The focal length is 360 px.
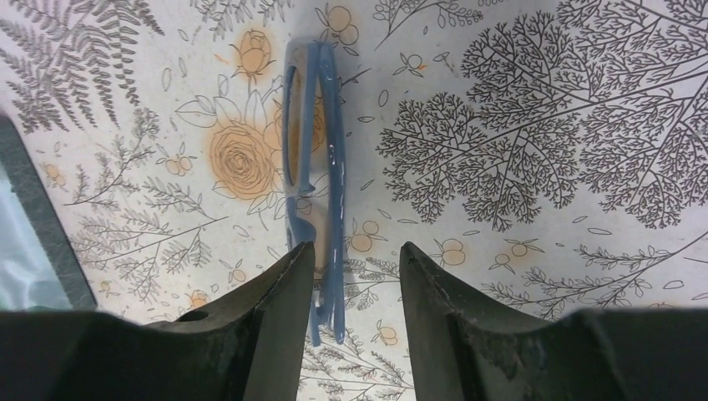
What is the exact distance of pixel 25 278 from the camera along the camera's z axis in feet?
0.921

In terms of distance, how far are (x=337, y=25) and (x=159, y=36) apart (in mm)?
96

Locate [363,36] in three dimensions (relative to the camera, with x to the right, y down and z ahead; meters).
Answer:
(0.003, -0.071, 0.151)

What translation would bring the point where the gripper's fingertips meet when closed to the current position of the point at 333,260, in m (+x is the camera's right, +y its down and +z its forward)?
(-0.012, 0.012, 0.045)

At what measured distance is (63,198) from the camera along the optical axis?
25.2 centimetres

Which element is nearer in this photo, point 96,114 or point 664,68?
point 664,68

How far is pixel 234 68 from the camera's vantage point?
0.174m

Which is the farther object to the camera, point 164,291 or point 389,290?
point 164,291

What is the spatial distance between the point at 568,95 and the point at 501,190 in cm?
4.5

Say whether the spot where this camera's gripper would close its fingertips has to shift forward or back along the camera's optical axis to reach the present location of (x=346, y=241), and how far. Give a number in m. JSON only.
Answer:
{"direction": "forward", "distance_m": 0.045}

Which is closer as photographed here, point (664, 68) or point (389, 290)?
point (664, 68)

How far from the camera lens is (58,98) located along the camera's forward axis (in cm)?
21.6

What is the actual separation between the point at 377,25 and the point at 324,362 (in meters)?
0.201

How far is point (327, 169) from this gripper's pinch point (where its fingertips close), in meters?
0.049

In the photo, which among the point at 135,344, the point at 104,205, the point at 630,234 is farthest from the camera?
the point at 104,205

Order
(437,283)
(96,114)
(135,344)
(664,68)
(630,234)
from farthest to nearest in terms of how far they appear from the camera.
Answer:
(96,114), (630,234), (664,68), (437,283), (135,344)

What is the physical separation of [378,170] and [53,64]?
7.87 inches

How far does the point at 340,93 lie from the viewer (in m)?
0.164

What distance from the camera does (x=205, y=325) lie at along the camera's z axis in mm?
64

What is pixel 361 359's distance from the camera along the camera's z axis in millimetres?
226

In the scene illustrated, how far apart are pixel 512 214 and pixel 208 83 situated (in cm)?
16.0

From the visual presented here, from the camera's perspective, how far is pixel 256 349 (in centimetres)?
6.7

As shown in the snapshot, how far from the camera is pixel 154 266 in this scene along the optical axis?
25.1cm

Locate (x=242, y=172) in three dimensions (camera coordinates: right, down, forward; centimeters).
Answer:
(-6.3, -1.8, 19.7)

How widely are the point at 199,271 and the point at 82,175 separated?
0.101 metres

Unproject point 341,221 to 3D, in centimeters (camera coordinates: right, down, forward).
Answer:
(-0.8, 0.9, 18.7)

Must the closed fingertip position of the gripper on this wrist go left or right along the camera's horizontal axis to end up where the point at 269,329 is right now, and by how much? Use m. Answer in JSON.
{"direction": "left", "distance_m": 0.018}
